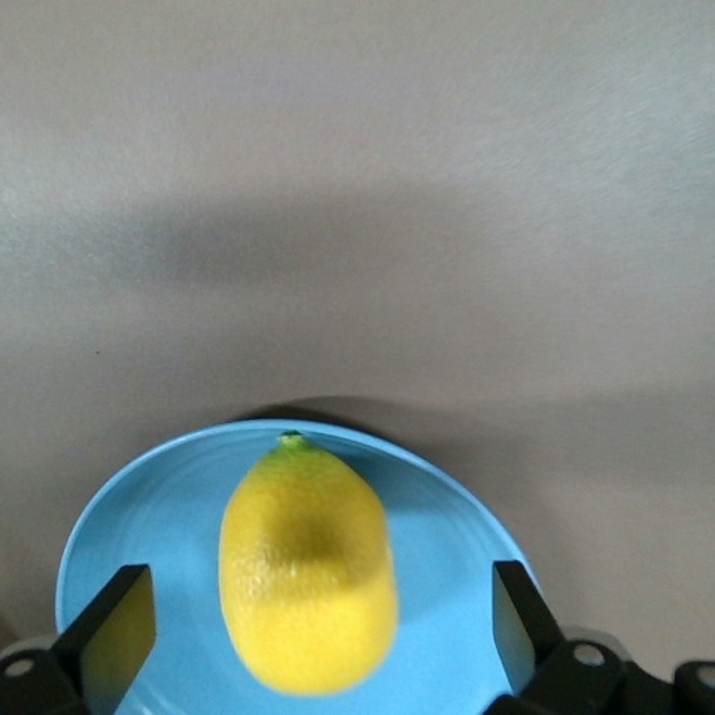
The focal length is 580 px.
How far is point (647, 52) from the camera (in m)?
0.183
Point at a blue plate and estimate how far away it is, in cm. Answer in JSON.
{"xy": [142, 520], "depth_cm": 23.6}
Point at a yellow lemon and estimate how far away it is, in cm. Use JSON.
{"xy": [307, 566], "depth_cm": 17.9}
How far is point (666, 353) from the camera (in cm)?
20.7
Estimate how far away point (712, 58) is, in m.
0.182
